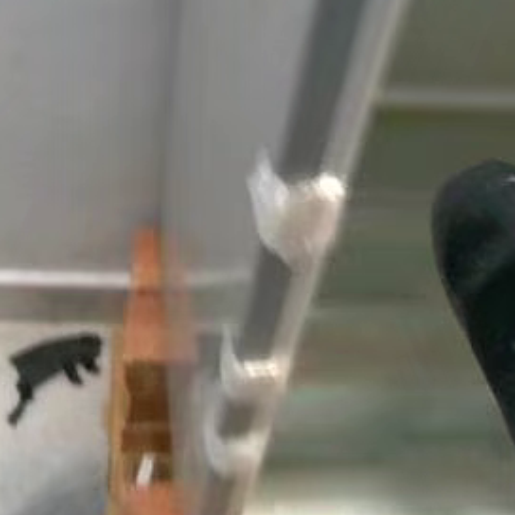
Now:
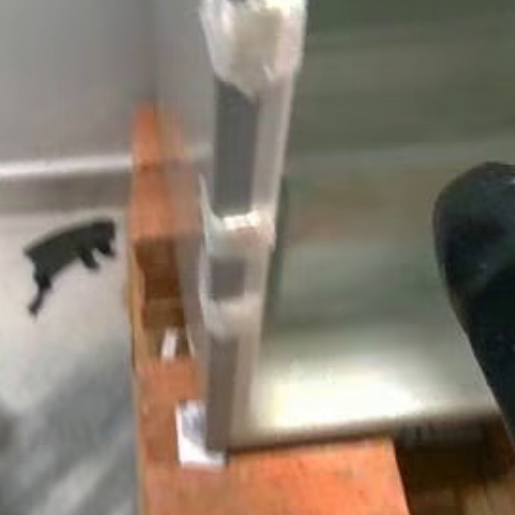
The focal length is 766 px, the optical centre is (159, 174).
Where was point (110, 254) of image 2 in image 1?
[94, 370]
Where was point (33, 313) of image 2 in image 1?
[12, 422]
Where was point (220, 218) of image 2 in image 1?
[242, 365]
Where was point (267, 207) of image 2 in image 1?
[284, 358]
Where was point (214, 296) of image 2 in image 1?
[223, 435]
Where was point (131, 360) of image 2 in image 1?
[107, 482]
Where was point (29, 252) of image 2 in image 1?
[14, 360]
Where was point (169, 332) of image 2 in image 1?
[147, 456]
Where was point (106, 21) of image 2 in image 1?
[121, 149]
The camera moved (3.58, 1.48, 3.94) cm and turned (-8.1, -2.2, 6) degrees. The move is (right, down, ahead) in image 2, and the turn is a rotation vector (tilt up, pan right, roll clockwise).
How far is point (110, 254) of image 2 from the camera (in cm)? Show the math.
In image 1: (94, 370)
Lens distortion: small
Corrected for the turn = (94, 370) rotated by (8.1, 2.2, -6) degrees = (140, 262)
Disparity in x = 140 - 110 = 30 px
Pixels from centre = 140 - 159 = -19 px
Depth = (focal length · move right - pixels from centre · move ahead) / disparity = (766 · 3.58 - (-19) · 3.94) / 30 = (2742.28 - (-74.86)) / 30 = 2817.14 / 30 = 93.9 cm
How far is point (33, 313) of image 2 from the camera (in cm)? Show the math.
In image 1: (12, 422)
Lens distortion: small
Corrected for the turn = (12, 422) rotated by (8.1, 2.2, -6) degrees = (67, 318)
Disparity in x = 67 - 33 = 34 px
Pixels from centre = 67 - 159 = -92 px
Depth = (focal length · move right - pixels from centre · move ahead) / disparity = (766 · 3.58 - (-92) · 3.94) / 34 = (2742.28 - (-362.48)) / 34 = 3104.76 / 34 = 91.3 cm
